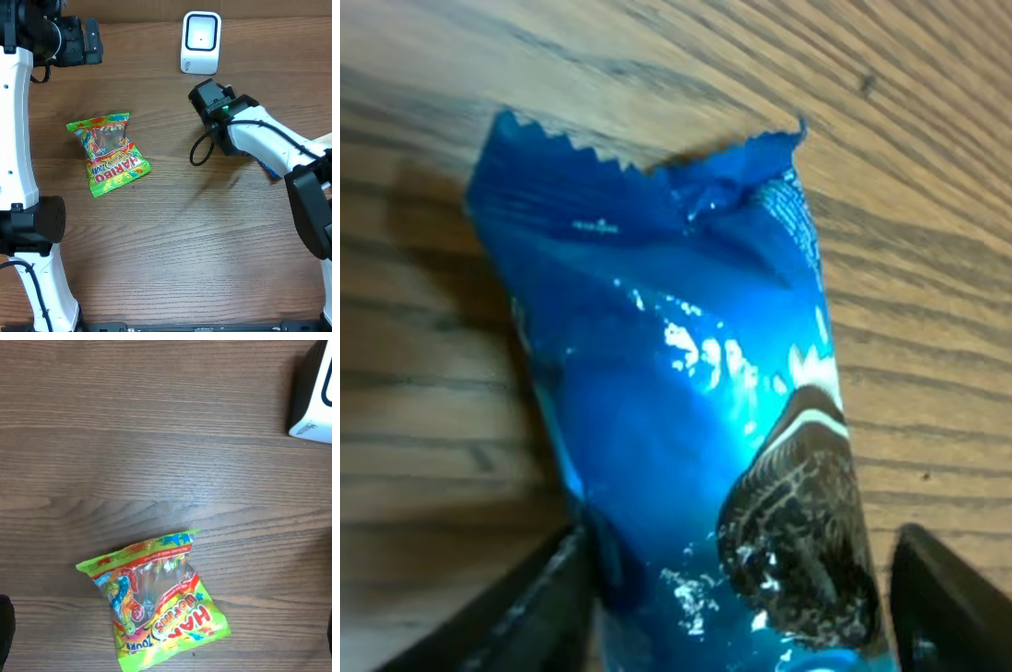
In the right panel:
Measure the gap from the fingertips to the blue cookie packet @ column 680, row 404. roughly 33 mm
